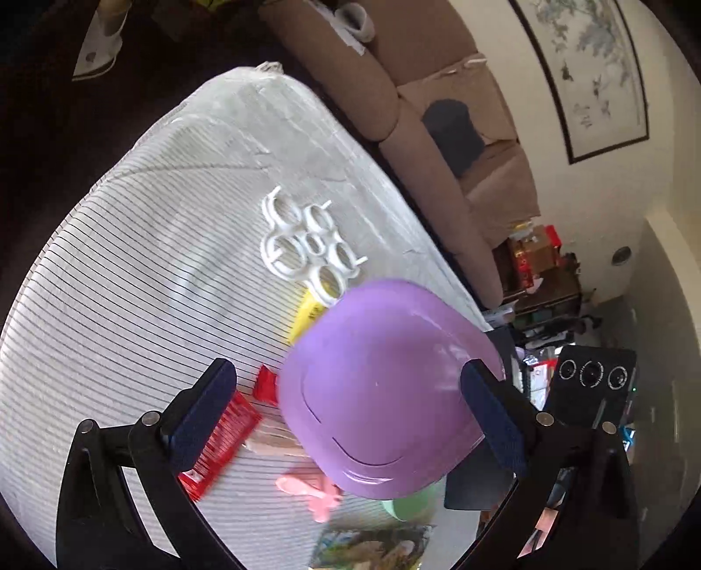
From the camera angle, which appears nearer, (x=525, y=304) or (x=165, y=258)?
(x=165, y=258)

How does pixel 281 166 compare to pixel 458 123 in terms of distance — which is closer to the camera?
pixel 281 166

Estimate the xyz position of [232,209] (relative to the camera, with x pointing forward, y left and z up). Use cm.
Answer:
(18.5, 8.6, 5.6)

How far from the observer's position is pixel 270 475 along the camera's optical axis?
0.15 m

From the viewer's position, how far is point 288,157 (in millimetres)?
249

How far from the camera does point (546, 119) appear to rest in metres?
1.13

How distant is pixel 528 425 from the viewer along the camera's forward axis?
60 millimetres

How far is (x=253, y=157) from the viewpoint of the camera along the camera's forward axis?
0.21 m

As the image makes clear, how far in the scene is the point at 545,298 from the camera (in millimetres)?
2097

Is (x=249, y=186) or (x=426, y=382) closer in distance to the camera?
(x=426, y=382)

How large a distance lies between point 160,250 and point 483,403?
0.597 ft

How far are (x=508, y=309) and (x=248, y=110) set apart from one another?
7.965 ft

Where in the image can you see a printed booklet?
(373,547)

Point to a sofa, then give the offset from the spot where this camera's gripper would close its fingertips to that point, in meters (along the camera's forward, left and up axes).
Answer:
(438, 109), offset (0.854, -0.406, 0.815)

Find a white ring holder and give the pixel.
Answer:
(306, 245)

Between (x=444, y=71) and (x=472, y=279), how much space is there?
1.05 meters

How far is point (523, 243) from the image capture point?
6.334 ft

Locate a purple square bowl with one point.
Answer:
(386, 386)

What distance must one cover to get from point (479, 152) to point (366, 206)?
3.787 feet

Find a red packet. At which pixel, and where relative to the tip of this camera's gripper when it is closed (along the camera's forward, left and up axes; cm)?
[218, 443], offset (-0.5, 7.5, -5.8)

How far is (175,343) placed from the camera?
0.13 meters

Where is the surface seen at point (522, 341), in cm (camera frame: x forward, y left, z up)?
(280.7, -215.2, -70.0)
